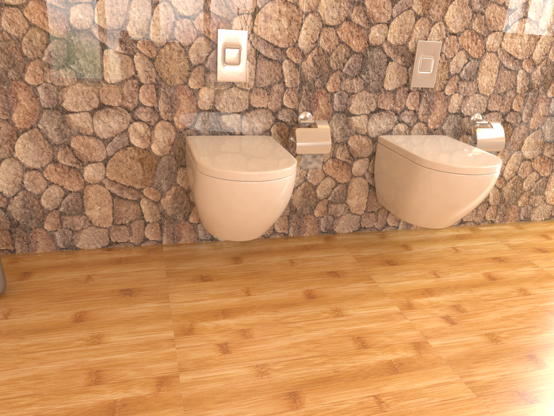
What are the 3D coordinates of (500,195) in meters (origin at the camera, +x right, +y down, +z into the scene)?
(1.19, -0.07, 2.56)

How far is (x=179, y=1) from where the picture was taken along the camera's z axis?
180 centimetres

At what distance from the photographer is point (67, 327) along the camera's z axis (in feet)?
5.19

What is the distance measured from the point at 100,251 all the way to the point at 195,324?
2.25 ft

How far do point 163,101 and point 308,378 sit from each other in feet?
3.89

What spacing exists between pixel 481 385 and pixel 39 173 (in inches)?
68.9

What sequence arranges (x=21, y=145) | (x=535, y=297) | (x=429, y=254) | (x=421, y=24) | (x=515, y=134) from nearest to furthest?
(x=21, y=145) < (x=535, y=297) < (x=421, y=24) < (x=429, y=254) < (x=515, y=134)

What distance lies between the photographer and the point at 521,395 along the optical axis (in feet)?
4.66

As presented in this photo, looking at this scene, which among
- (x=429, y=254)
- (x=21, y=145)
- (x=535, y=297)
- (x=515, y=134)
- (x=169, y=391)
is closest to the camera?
(x=169, y=391)

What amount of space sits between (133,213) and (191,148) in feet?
1.49

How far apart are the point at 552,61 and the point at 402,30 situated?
843 millimetres

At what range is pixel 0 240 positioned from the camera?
195 cm

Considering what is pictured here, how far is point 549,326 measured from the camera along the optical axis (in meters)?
1.77

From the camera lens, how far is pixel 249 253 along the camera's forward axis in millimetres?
2155

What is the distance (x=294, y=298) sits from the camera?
1.83 meters

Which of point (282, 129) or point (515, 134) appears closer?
point (282, 129)

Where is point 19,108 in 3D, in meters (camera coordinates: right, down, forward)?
(-0.96, -0.37, 1.78)

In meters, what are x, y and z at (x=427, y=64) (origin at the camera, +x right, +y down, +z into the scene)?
(0.67, -0.64, 2.15)

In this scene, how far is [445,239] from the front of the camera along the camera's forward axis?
2428 millimetres

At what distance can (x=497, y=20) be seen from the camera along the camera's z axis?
2.18m

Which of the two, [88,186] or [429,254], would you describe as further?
[429,254]

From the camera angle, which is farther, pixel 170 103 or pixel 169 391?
pixel 170 103

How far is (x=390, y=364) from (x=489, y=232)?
4.42 feet
